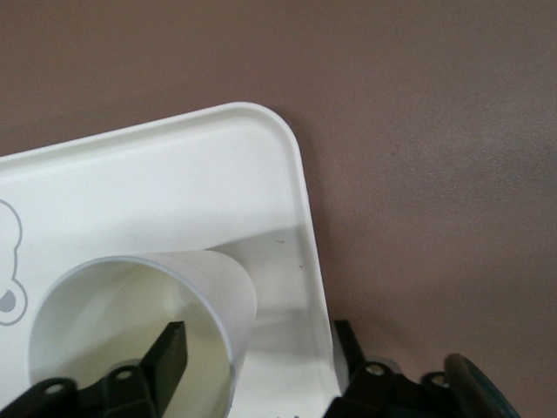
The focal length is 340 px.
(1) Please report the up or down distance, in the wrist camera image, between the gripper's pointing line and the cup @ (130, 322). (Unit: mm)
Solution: up 2mm
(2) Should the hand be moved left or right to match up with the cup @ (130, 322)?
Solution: left
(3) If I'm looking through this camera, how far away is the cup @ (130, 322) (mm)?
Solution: 170mm
